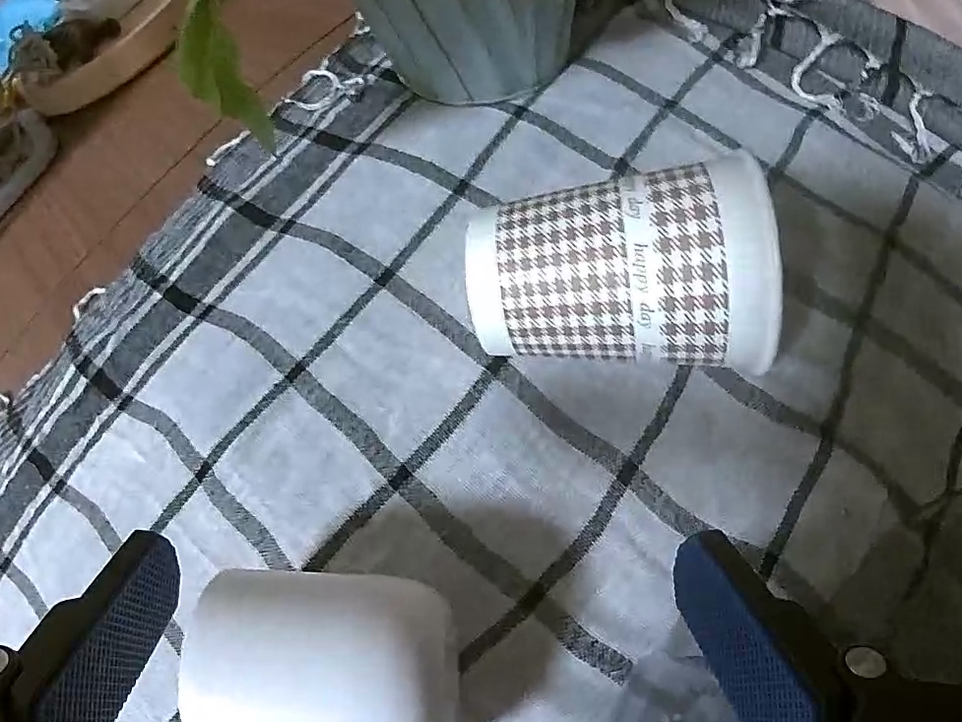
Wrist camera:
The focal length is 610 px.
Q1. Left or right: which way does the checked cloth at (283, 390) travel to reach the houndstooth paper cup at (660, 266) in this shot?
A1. right

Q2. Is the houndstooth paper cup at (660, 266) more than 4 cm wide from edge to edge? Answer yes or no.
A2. yes

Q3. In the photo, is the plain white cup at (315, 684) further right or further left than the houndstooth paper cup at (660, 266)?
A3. left

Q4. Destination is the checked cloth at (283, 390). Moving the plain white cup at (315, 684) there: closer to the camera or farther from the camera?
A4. farther

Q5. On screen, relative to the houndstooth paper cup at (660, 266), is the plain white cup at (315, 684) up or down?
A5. down

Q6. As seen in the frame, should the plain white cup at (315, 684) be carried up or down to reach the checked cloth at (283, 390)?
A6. up

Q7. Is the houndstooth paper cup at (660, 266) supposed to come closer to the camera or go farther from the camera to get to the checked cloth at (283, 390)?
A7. farther

